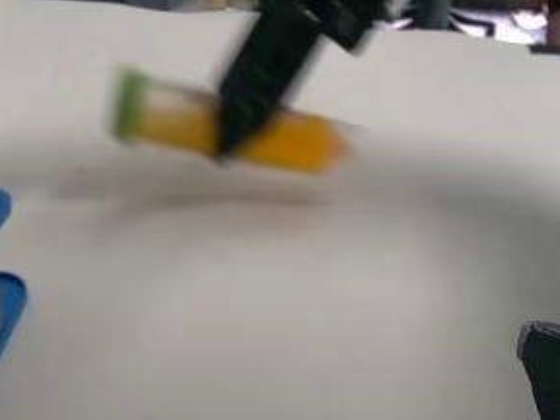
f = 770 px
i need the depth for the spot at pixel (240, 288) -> approx. 29.8 centimeters
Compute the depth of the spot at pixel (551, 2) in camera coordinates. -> approx. 104.2 centimeters
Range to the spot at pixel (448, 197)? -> approx. 38.4 centimeters
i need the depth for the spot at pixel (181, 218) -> approx. 34.3 centimeters
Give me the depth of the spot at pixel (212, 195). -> approx. 36.6 centimeters
